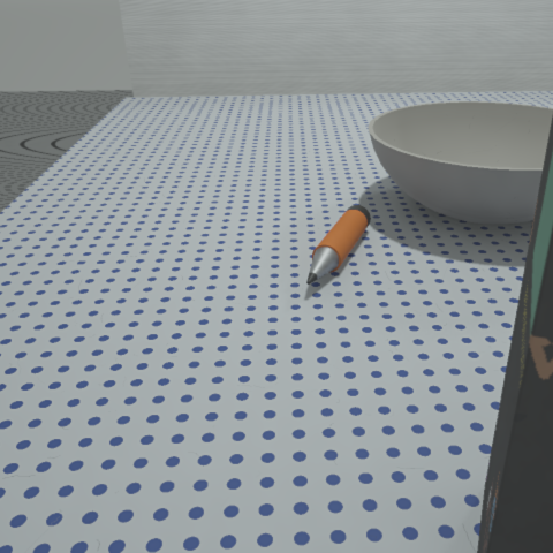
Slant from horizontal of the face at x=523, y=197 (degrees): 61
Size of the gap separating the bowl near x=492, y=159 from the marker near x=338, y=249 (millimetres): 27
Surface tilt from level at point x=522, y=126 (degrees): 64
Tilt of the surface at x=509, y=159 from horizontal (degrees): 43
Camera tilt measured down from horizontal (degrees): 29
